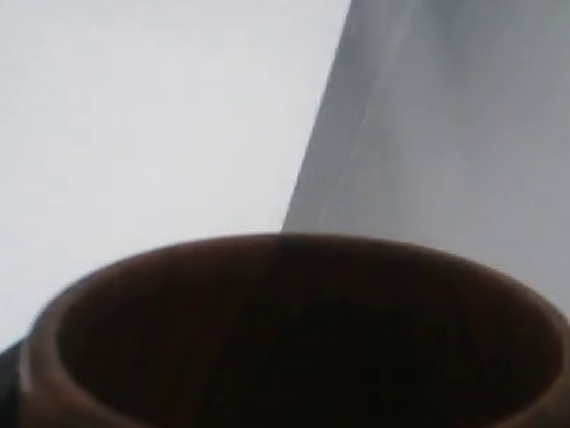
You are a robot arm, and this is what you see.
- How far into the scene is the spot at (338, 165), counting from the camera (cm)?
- Close to 61.8 cm.
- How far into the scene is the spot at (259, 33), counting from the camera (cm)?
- Close to 38.2 cm.
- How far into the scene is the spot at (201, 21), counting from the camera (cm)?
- Close to 34.3 cm.
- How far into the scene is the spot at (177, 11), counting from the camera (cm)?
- Close to 32.8 cm.
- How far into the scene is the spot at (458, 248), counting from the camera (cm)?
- Close to 55.0 cm.
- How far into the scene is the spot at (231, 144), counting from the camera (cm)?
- Close to 40.2 cm.
